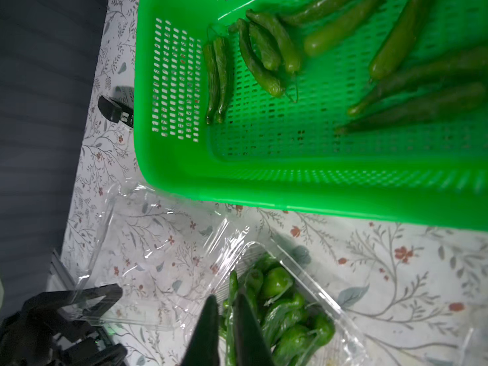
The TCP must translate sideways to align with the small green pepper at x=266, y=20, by 3.9 cm right.
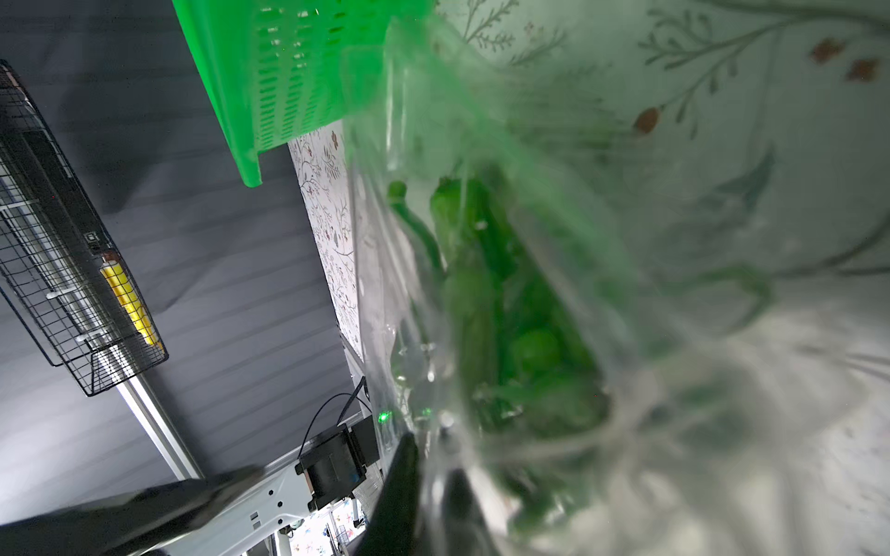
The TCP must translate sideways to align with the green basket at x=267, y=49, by 5.8 cm left.
